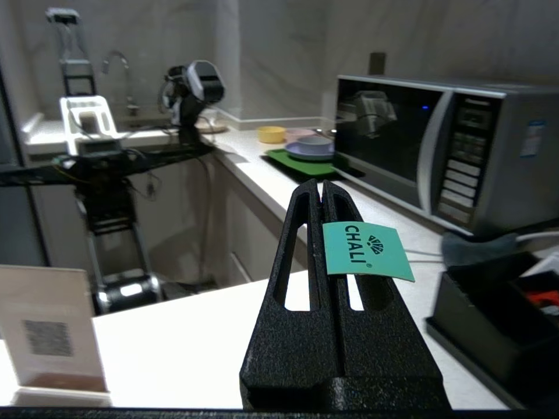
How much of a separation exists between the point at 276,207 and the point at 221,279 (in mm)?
844

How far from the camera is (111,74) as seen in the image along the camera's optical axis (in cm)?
188.8

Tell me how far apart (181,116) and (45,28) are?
0.955m

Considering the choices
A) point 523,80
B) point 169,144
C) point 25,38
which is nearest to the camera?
point 523,80

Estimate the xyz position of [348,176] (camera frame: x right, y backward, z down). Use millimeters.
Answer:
(177, -963, -84)

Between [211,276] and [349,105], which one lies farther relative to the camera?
[211,276]

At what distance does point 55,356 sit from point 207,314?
0.580 feet

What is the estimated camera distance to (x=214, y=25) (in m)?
1.742

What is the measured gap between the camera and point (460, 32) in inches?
38.67

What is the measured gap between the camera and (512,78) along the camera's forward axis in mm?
873

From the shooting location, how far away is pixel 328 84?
63.56 inches

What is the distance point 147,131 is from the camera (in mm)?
1522

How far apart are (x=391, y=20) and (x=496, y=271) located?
3.300 feet

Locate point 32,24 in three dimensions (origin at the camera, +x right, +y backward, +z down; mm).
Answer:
(-1103, -1715, -826)

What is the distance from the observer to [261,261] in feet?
3.801

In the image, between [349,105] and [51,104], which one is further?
[51,104]

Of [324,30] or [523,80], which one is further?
[324,30]

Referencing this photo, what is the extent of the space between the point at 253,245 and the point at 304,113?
74.5cm

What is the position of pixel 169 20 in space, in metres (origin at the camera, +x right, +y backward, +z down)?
(-0.539, -1.884, -0.935)

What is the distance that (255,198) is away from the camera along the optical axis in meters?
1.110

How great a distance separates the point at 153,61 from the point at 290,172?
1.237 meters

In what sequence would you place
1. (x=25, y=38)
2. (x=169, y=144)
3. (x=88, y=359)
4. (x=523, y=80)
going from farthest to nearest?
(x=25, y=38), (x=169, y=144), (x=523, y=80), (x=88, y=359)

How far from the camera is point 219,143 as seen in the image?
1.407 meters
